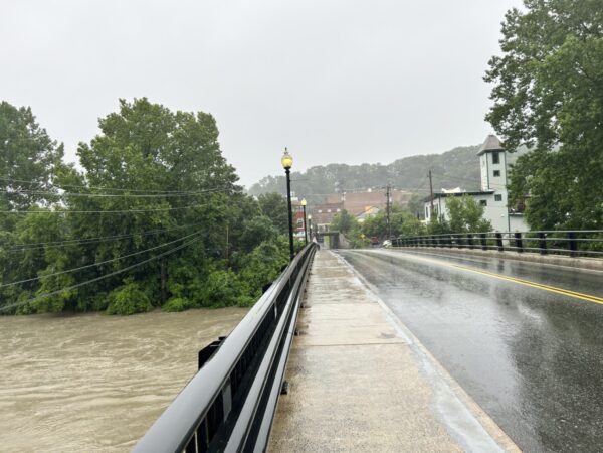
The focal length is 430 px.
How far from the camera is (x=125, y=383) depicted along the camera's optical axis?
2441cm

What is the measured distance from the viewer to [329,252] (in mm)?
46438

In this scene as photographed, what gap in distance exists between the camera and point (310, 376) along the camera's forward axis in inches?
201

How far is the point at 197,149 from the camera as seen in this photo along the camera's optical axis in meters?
50.2

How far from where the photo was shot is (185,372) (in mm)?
26016

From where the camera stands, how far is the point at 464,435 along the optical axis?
3.53 m

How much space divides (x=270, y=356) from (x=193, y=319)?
39286 millimetres

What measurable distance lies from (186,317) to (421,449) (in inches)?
1606

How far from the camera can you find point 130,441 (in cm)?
1603

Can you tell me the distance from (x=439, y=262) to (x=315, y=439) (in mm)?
19362

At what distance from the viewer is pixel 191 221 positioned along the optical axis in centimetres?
4819

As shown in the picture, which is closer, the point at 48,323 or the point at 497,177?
the point at 48,323

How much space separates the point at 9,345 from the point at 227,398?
136 feet

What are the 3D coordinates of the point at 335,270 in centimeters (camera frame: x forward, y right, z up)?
(2011, 158, -205)

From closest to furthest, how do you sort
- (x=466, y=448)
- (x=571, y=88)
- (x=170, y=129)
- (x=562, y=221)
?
1. (x=466, y=448)
2. (x=571, y=88)
3. (x=562, y=221)
4. (x=170, y=129)

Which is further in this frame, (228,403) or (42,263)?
(42,263)

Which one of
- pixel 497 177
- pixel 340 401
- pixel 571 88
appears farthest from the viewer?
pixel 497 177

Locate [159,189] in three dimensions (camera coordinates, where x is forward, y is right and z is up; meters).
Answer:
(44.91, -14.89, 3.84)

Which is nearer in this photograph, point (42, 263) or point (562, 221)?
point (562, 221)

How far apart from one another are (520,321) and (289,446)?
5.79 meters

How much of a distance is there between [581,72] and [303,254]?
787 inches

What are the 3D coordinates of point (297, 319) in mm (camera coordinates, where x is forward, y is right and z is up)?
(8516, -70, -1846)

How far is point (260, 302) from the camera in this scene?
4.21m
